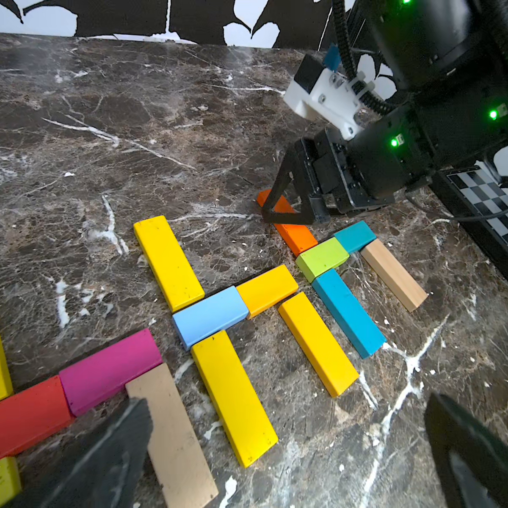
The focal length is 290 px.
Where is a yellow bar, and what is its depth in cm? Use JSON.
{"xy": [182, 290], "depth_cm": 25.2}
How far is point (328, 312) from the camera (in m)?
0.308
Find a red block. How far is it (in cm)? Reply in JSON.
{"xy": [7, 427], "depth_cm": 17.1}
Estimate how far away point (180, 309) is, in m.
0.250
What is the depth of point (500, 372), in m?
0.342
